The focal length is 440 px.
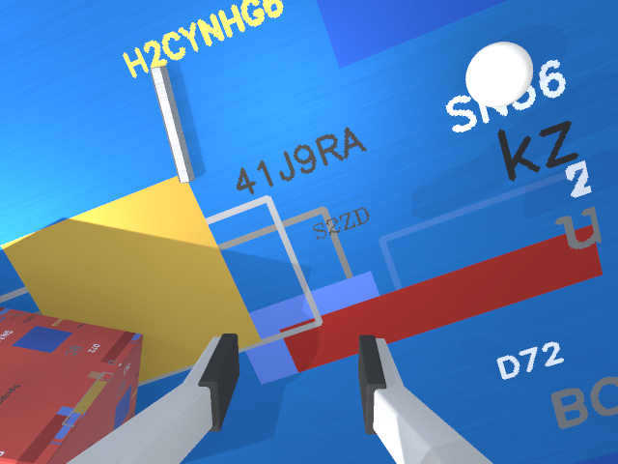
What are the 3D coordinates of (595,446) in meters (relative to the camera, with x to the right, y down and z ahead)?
(0.177, 0.132, 0.271)

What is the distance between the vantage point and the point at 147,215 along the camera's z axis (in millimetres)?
234

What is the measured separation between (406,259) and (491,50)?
4.26 inches

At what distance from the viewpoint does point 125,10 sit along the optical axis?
20.6cm

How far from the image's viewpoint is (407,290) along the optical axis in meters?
0.243

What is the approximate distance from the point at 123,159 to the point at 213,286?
3.23 inches

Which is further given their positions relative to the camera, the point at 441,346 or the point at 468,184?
the point at 441,346

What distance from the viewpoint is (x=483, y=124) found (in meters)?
0.217

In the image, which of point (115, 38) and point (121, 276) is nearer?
point (115, 38)

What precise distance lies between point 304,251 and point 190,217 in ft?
0.209

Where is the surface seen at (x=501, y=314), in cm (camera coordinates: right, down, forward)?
(10.8, 4.6, 24.6)

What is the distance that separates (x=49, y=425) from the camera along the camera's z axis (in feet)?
0.590

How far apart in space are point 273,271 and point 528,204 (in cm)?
13.9

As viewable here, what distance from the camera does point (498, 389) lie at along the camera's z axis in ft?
0.854

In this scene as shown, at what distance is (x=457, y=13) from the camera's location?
8.00 inches

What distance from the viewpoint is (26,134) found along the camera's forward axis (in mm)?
223

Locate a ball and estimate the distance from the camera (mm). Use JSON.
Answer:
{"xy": [499, 74], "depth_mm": 185}
